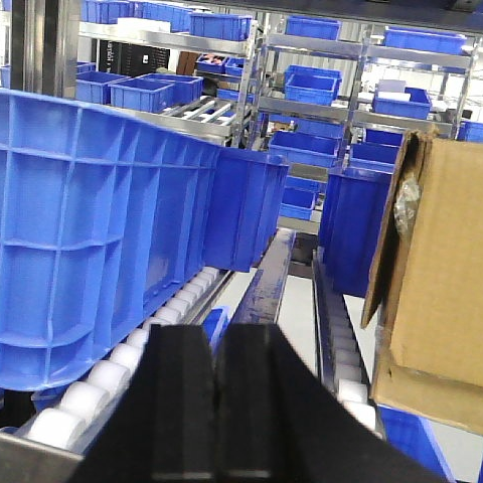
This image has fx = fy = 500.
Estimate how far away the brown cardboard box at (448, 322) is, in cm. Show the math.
Physical size ≈ 21.7 cm
Endpoints: (448, 139), (448, 425)
Apparent size = 425 - 139 = 286 px
Depth = focal length * physical size / apparent size = 500 * 21.7 / 286 = 37.9 cm
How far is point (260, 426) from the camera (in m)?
0.08
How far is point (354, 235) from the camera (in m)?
0.69
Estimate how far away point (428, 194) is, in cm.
36.9
